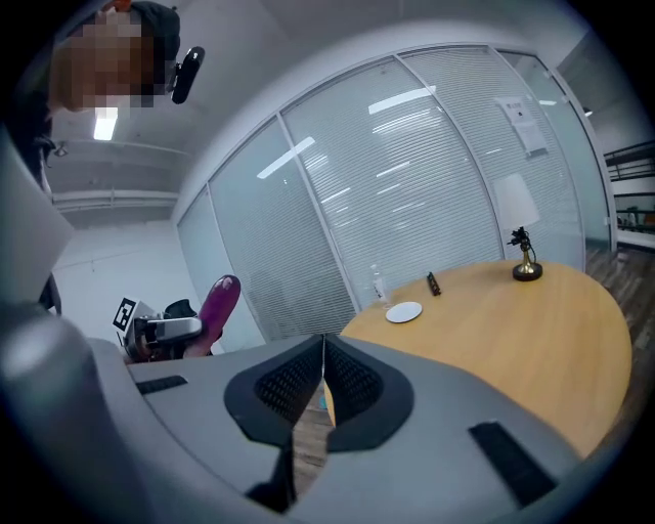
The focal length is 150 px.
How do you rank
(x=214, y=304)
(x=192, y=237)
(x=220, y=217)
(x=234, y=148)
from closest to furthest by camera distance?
(x=214, y=304) → (x=234, y=148) → (x=220, y=217) → (x=192, y=237)

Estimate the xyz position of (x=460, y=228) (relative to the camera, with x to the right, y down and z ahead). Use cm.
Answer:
(83.3, -19.4, 78.2)

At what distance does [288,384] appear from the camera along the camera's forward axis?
0.070 meters

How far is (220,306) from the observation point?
0.667ft

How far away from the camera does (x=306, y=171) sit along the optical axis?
105.3 cm

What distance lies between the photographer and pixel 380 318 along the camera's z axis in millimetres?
658

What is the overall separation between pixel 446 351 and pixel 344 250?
82.8 cm

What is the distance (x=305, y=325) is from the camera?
1.290 m

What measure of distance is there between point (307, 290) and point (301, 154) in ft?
3.504

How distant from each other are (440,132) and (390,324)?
3.951 feet

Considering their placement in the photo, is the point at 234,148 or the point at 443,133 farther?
the point at 234,148

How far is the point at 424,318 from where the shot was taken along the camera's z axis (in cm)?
50.6

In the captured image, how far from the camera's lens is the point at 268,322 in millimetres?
1445

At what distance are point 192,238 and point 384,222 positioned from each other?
2340mm

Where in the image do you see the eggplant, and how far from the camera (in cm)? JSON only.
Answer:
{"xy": [218, 303], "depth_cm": 20.2}

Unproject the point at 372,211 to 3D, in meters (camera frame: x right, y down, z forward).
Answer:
(0.294, -0.313, 0.954)

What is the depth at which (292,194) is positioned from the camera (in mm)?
1129

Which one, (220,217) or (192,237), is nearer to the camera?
(220,217)
